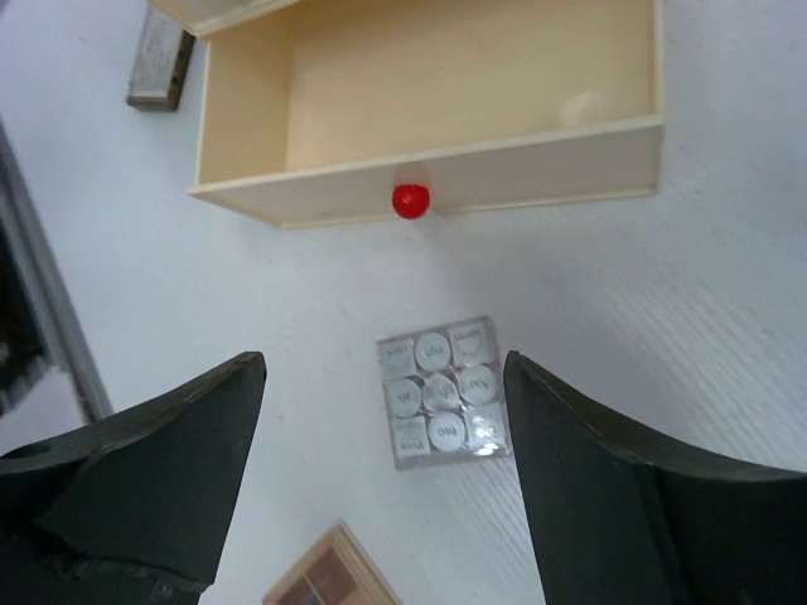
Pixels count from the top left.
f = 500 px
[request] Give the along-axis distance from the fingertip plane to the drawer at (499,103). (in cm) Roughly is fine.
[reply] About 18 centimetres.
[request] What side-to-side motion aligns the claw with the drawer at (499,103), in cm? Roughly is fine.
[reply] 6 centimetres to the right.
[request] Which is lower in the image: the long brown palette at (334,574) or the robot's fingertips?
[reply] The long brown palette at (334,574).
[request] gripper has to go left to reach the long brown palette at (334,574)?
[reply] Yes.
